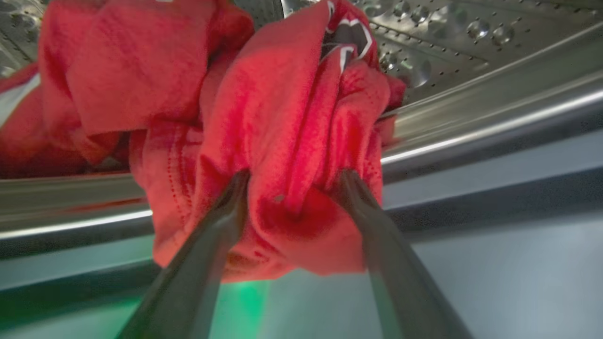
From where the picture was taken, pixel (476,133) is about 93 millimetres away.
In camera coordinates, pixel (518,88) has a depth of 91 millimetres.
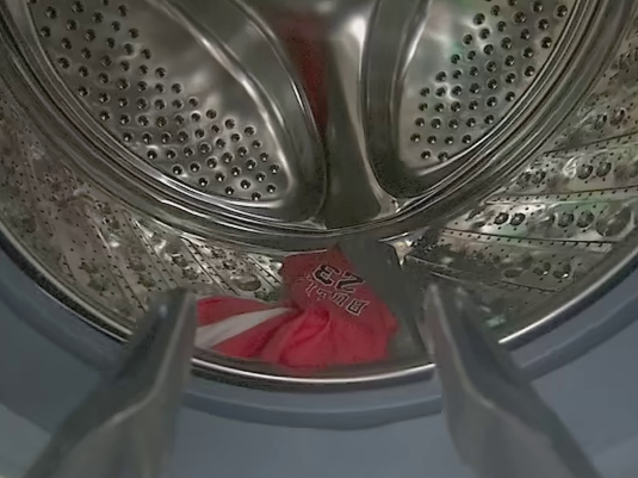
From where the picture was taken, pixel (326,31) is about 502 millimetres away.
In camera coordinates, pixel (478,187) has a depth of 576 millimetres.
